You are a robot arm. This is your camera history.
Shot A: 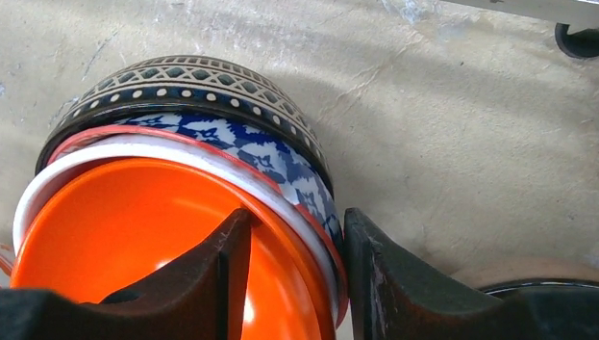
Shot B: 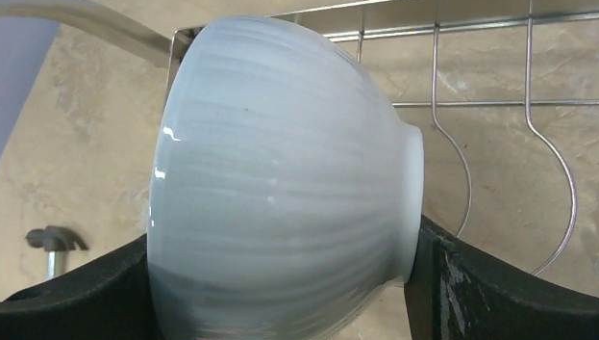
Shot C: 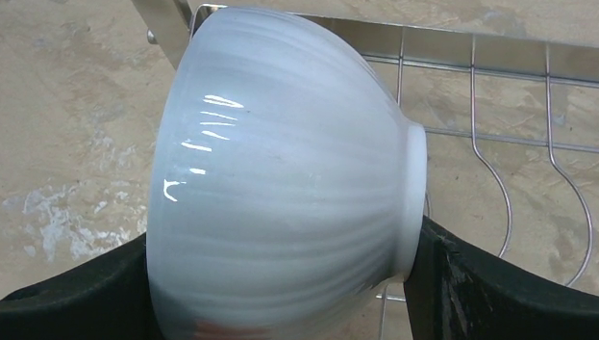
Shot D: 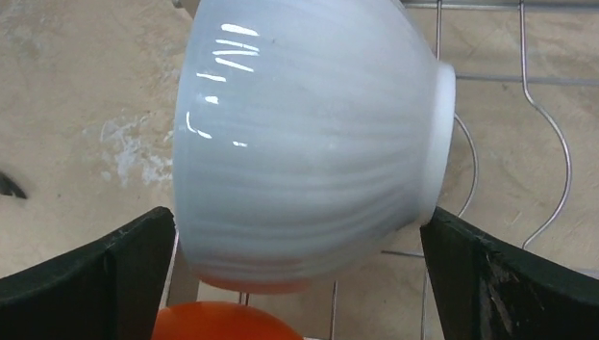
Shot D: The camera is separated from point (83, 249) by one hundred three millimetres.
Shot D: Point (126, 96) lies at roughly two hundred sixty-seven millimetres from the camera.
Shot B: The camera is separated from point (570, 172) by two hundred one millimetres.
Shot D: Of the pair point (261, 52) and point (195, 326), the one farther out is point (195, 326).
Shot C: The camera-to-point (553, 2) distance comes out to two hundred eighty millimetres.
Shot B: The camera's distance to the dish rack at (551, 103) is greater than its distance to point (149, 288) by one hundred thirteen millimetres.
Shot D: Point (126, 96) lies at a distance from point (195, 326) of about one hundred eighty-one millimetres.
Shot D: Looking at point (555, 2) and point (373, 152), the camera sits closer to point (373, 152).
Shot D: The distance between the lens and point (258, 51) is ninety-eight millimetres.
